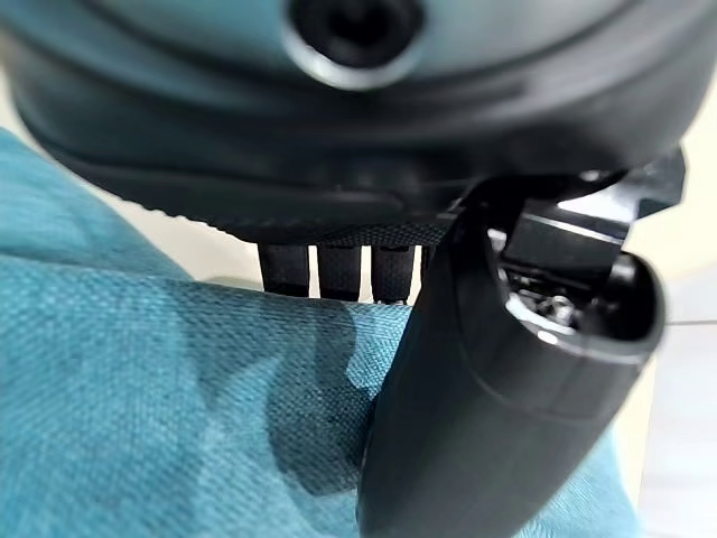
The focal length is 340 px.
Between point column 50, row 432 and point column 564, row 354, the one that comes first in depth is point column 564, row 354.
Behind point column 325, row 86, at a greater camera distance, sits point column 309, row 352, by 4 cm.
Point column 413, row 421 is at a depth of 9 cm.
